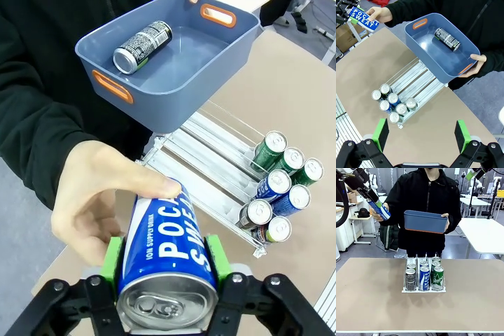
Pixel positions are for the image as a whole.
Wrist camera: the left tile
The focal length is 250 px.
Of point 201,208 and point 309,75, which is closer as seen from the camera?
point 201,208

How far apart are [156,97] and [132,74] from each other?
6.40 inches

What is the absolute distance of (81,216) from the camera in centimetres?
21.8

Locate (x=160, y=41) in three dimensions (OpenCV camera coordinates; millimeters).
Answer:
(-13, -223, 404)

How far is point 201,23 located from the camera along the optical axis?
1.485ft

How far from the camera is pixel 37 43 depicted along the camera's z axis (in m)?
0.386

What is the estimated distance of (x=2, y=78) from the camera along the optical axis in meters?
0.339

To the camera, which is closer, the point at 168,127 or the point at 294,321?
the point at 294,321

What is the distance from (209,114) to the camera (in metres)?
0.693

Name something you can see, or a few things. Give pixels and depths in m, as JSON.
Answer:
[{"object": "dark can", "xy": [143, 46], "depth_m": 0.381}]

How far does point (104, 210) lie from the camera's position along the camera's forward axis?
246 millimetres

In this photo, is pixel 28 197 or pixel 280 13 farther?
pixel 280 13

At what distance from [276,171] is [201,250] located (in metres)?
0.415

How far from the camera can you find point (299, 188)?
1.540 ft

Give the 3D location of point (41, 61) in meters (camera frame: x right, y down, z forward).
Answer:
(-0.241, -0.204, 0.408)

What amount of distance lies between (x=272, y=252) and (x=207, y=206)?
203mm

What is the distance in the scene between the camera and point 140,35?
0.385 m

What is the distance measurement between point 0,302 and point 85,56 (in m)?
1.722
